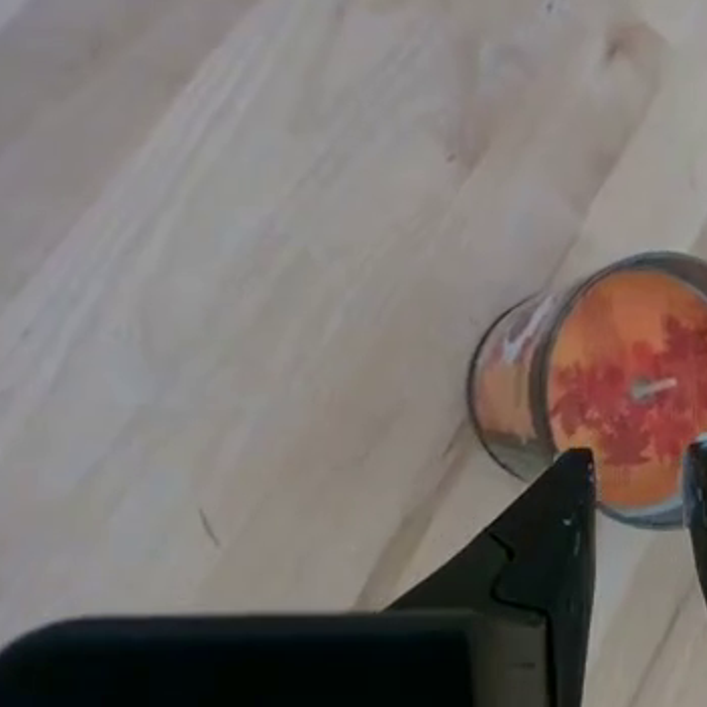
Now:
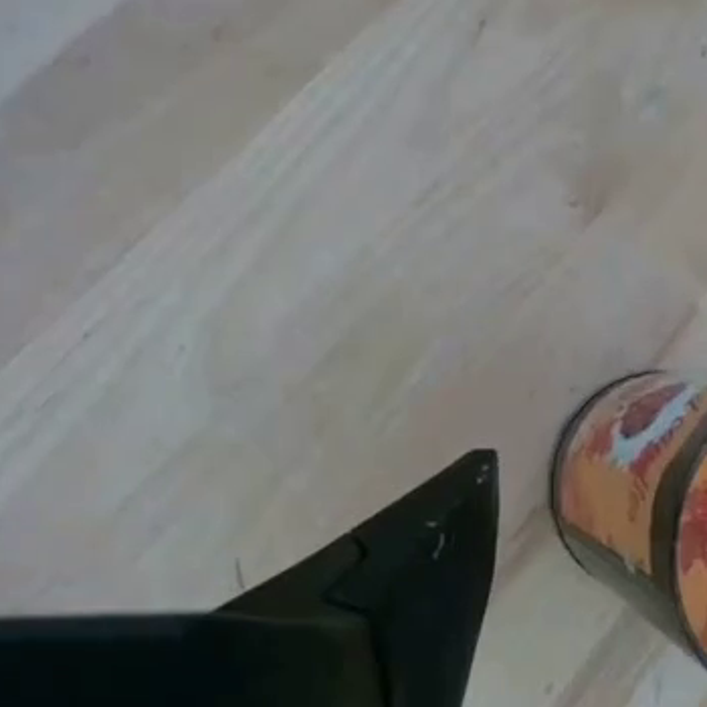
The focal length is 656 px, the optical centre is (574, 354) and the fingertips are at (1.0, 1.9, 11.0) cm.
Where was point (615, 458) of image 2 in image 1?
[504, 360]
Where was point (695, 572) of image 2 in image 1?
[580, 437]
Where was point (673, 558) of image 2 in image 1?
[548, 422]
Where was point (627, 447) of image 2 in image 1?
[511, 349]
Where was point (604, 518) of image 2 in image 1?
[502, 412]
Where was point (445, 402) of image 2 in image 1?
[362, 347]
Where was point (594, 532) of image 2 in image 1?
[501, 429]
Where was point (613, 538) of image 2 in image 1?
[509, 425]
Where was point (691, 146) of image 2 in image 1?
[550, 93]
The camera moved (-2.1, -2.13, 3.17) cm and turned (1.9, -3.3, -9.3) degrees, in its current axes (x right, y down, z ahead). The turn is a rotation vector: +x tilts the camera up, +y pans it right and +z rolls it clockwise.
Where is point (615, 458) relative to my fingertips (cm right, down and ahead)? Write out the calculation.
Same point in image 1: (504, 360)
Lens distortion: small
Corrected for the turn = (504, 360) rotated by (-1.9, 3.3, 9.3) degrees = (540, 373)
Parallax in y = 373 - 458 = -85 px
Pixels from centre = 373 - 354 = 19 px
Depth = (focal length * move down - pixels from centre * move ahead) / parallax = (656 * (-2.13) - 19 * 3.17) / (-85) = (-1397.28 - 60.23) / (-85) = -1457.51 / (-85) = 17.1 cm
Right of the camera = (x - centre x) * depth / focal length = (615 - 574) * 17.1 / 656 = 1.1 cm
Down from the camera = (y - centre y) * depth / focal length = (458 - 354) * 17.1 / 656 = 2.7 cm
Offset = (right, down, depth) - fingertips = (1.1, 2.7, 17.1) - (1.0, 1.9, 11.0) = (0.1, 0.8, 6.1) cm
Is that point where the fingertips would close? no
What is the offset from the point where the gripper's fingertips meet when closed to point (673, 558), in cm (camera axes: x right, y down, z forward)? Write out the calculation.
Same point in image 1: (548, 422)
Lens distortion: small
Corrected for the turn = (548, 422) rotated by (-1.9, 3.3, 9.3) degrees = (573, 442)
Parallax in y = 442 - 558 = -116 px
Pixels from centre = 442 - 354 = 88 px
Depth = (focal length * move down - pixels from centre * move ahead) / parallax = (656 * (-2.13) - 88 * 3.17) / (-116) = (-1397.28 - 278.96) / (-116) = -1676.24 / (-116) = 14.5 cm
Right of the camera = (x - centre x) * depth / focal length = (673 - 574) * 14.5 / 656 = 2.2 cm
Down from the camera = (y - centre y) * depth / focal length = (558 - 354) * 14.5 / 656 = 4.5 cm
Offset = (right, down, depth) - fingertips = (2.2, 4.5, 14.5) - (1.0, 1.9, 11.0) = (1.2, 2.6, 3.5) cm
Is that point where the fingertips would close? no
